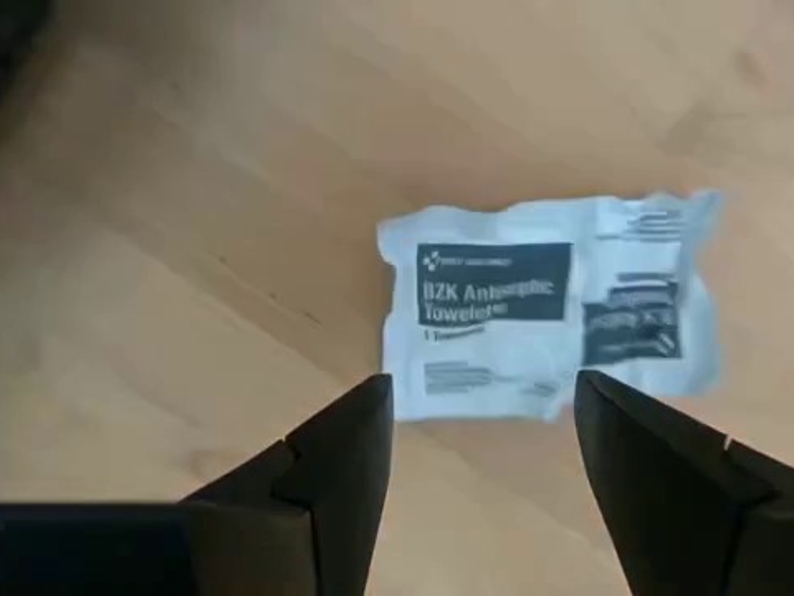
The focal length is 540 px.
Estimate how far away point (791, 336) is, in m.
0.142
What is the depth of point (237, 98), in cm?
12.0
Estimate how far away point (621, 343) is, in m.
0.136
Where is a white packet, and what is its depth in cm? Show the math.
Pixel: (551, 287)
Edge pixels: (388, 317), (710, 300)
Size in the image = √((710 - 388)² + (317 - 300)²) = 322 px
Real size ≈ 8.2 cm
Depth = focal length · real size / size in the image = 540 · 8.2 / 322 = 13.8 cm
